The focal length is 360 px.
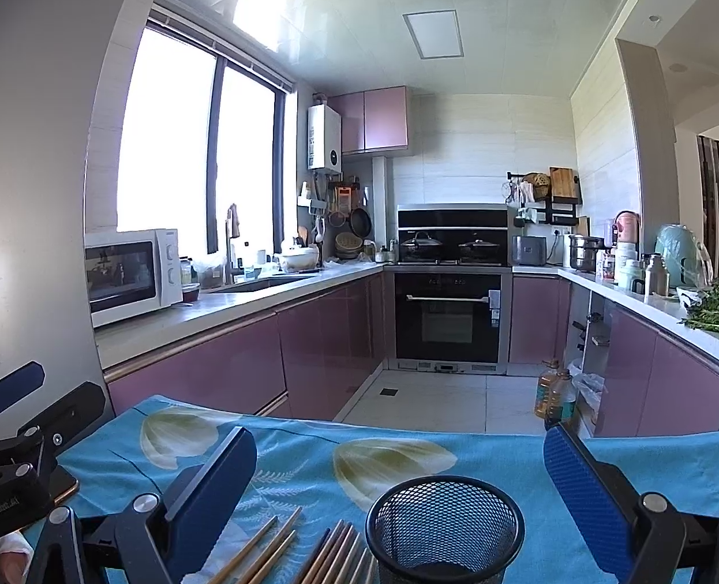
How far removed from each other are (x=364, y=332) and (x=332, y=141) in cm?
151.4

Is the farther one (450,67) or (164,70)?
(450,67)

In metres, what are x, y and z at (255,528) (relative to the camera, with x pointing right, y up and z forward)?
(-0.101, -0.209, 0.261)

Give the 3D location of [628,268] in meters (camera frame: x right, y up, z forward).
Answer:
(1.109, 0.135, 1.173)

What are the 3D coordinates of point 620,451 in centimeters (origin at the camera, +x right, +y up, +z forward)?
(29.3, -17.4, 29.0)

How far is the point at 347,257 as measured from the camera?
2868 mm

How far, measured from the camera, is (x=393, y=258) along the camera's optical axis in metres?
2.775

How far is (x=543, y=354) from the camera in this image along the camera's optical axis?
220.3 cm

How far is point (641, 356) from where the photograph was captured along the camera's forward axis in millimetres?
838

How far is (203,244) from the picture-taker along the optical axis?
1759 millimetres

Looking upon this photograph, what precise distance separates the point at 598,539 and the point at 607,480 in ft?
0.053

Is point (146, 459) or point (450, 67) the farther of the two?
point (450, 67)

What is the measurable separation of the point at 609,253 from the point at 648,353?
0.982 metres

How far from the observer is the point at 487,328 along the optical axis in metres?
2.313

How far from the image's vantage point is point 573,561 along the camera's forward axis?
0.587 feet

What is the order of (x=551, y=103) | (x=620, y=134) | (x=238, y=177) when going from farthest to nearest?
(x=551, y=103) → (x=238, y=177) → (x=620, y=134)

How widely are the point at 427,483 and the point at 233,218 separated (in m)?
1.496

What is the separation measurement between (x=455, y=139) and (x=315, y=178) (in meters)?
1.198

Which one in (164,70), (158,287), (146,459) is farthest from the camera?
(164,70)

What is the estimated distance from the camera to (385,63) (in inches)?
84.93

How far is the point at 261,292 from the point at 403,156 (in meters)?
2.121

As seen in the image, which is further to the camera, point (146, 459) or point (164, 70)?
point (164, 70)

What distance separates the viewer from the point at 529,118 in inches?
98.06
